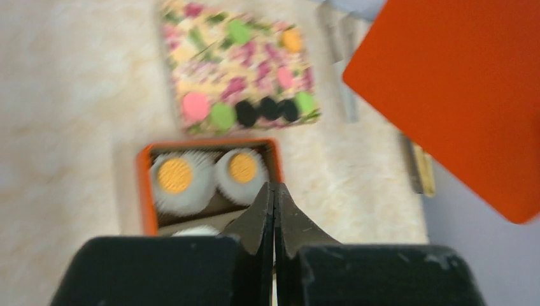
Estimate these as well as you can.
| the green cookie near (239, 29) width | 4.5cm |
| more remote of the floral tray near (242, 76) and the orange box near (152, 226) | The floral tray |
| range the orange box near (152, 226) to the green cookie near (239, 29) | 36.3cm |
